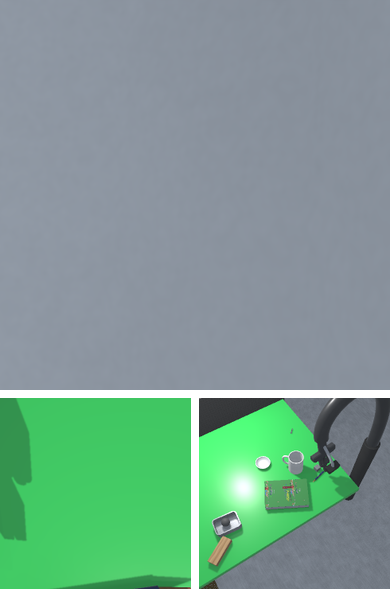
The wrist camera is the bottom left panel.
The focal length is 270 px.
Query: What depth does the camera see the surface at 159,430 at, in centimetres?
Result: about 14.0 cm
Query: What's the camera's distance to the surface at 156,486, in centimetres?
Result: about 14.0 cm
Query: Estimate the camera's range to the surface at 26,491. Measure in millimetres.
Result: about 136 mm
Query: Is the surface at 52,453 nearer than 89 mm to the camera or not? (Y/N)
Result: N
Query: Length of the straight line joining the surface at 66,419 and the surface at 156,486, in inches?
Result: about 2.2 in
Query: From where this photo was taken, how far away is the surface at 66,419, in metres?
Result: about 0.137 m
